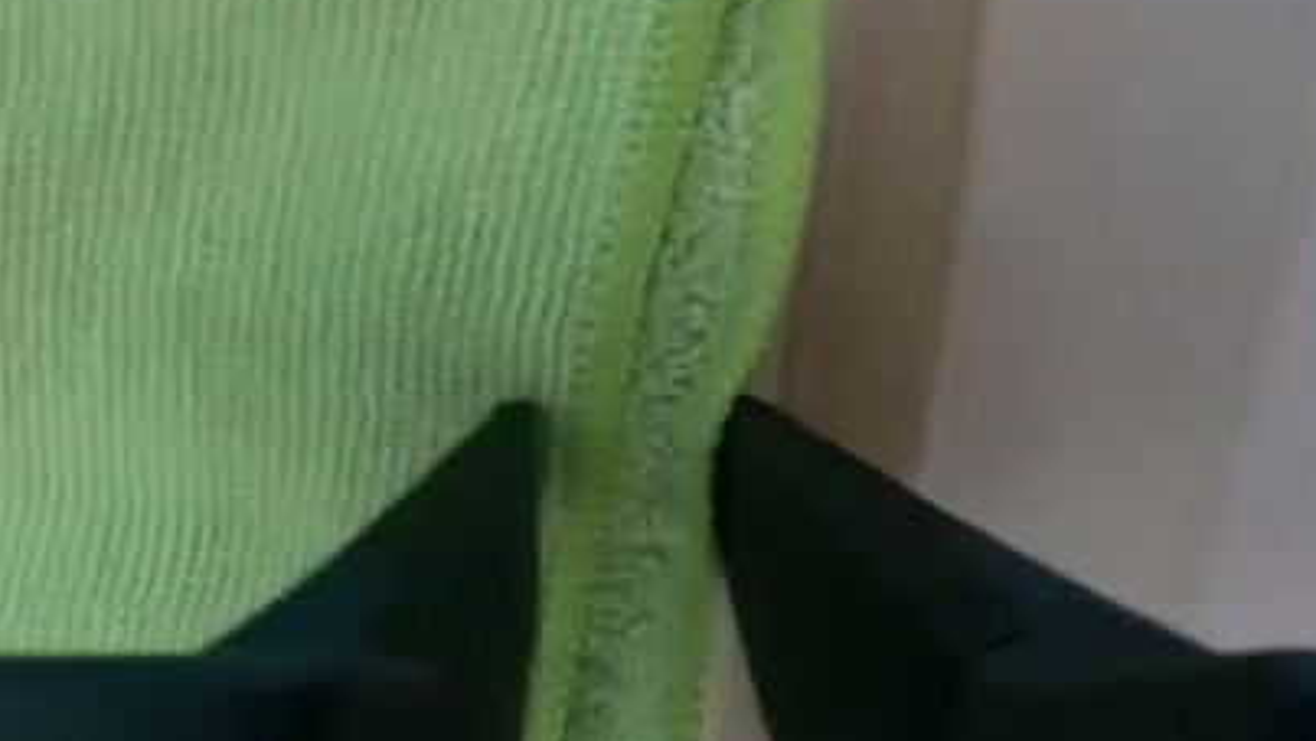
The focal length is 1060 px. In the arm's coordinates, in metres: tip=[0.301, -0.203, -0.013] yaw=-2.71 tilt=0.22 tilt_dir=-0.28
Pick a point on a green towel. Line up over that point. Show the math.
Green towel: at (148, 40)
Where the gripper would land: (623, 447)
Error right in the picture ≈ -0.046 m
Error up in the picture ≈ 0.042 m
Picture right, in the arm's axes = (cos(yaw), sin(yaw)) = (cos(-2.71), sin(-2.71)) = (-0.908, -0.418)
Picture up, in the arm's axes = (-sin(yaw), cos(yaw)) = (0.418, -0.908)
Move = error right × picture right + error up × picture up = -0.046 × (-0.908, -0.418) + 0.042 × (0.418, -0.908) = (0.059, -0.019) m
New position = tip + move = (0.301, -0.203) + (0.059, -0.019) = (0.360, -0.222) m
Distance to move = √(0.059² + (-0.019)²) = 0.062 m
Lined up before the move (within 0.02 m)? 0.062 ≥ 0.02, so no
